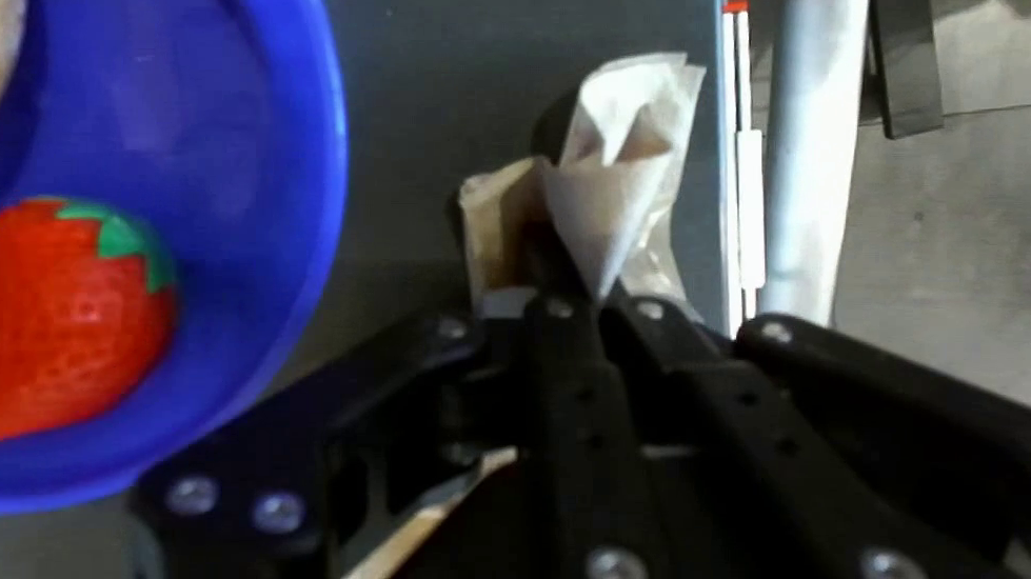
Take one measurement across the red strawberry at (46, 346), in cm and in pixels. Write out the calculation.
True size ≈ 4.2 cm
Endpoints: (35, 431), (67, 200)
Apparent size = √((67 - 35)² + (431 - 200)²) = 233 px
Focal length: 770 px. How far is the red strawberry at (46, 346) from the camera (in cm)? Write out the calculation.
Distance = focal length · true size / apparent size = 770 · 4.2 / 233 = 13.9 cm
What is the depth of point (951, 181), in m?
1.059
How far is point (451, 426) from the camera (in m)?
0.123
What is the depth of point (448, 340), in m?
0.116
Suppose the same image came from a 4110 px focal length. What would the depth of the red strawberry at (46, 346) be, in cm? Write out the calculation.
Distance = focal length · true size / apparent size = 4110 · 4.2 / 233 = 74.1 cm
